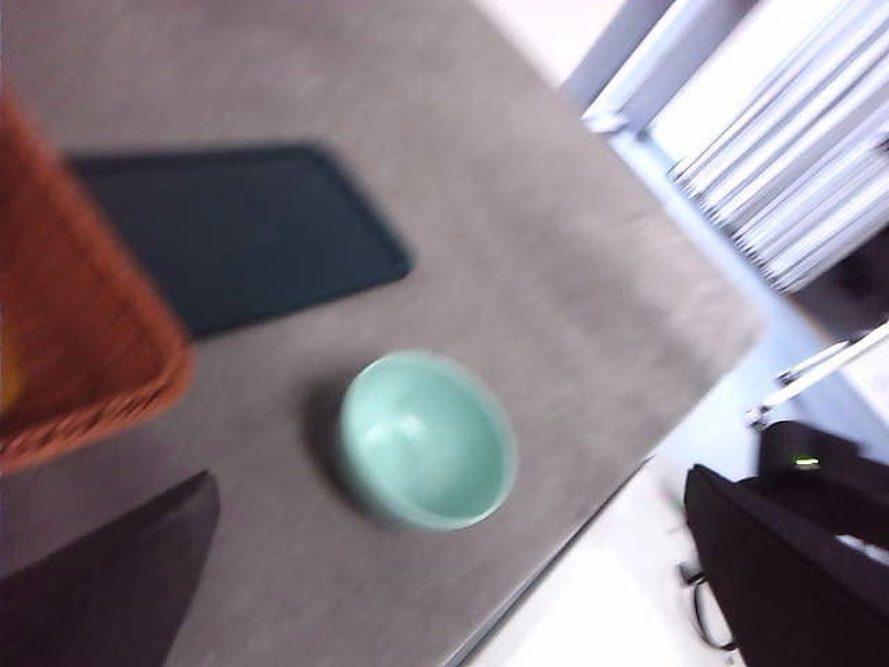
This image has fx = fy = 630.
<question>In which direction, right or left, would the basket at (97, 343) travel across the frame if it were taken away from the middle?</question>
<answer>Left.</answer>
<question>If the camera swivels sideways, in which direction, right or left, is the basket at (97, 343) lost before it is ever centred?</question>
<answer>Right.</answer>
